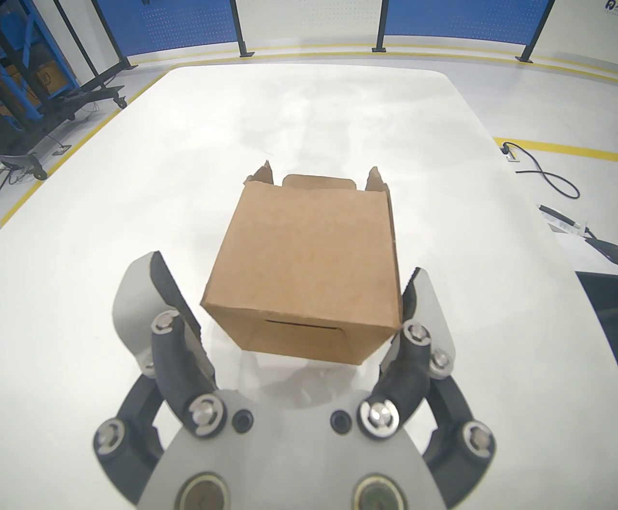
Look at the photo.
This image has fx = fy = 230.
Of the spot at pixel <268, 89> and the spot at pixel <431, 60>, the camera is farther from the spot at pixel <431, 60>.
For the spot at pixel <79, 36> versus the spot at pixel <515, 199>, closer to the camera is the spot at pixel <515, 199>.
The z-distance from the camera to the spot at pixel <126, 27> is 92 inches.
